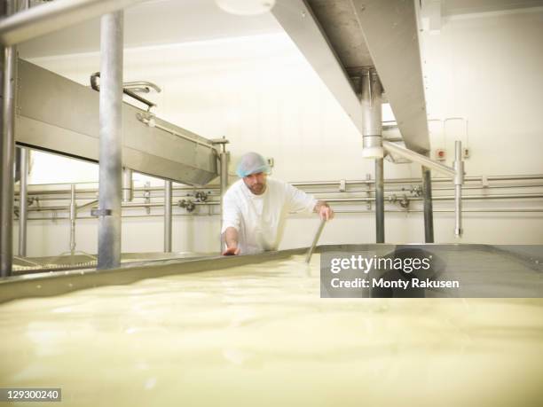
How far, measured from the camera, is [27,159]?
4035 millimetres

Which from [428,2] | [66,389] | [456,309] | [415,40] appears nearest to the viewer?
[66,389]

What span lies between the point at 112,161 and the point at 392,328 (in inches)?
50.6

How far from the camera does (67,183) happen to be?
14.9 ft

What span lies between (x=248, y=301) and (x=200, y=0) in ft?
10.6

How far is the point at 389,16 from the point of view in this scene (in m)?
1.15

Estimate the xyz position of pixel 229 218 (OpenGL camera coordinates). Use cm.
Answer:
(-24, -8, -263)

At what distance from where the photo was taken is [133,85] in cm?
291

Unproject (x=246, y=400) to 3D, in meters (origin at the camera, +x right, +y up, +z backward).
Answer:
(-0.03, -0.21, -0.49)

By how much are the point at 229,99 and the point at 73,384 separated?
4.07 meters

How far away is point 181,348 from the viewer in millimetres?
699

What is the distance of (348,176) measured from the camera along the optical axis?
4.18 meters

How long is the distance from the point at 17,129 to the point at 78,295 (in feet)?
3.71

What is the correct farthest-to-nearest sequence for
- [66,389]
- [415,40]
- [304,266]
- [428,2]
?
1. [428,2]
2. [304,266]
3. [415,40]
4. [66,389]

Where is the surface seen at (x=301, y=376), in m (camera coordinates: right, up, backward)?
(0.04, -0.21, -0.56)

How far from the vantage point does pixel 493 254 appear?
7.70 ft

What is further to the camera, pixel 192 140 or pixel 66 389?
pixel 192 140

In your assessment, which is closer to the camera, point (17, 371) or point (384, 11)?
point (17, 371)

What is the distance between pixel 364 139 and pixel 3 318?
1.58 metres

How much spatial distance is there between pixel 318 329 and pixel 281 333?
0.07 m

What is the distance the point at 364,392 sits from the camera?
505 mm

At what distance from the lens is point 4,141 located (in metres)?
1.31

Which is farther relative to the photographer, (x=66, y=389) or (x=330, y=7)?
(x=330, y=7)
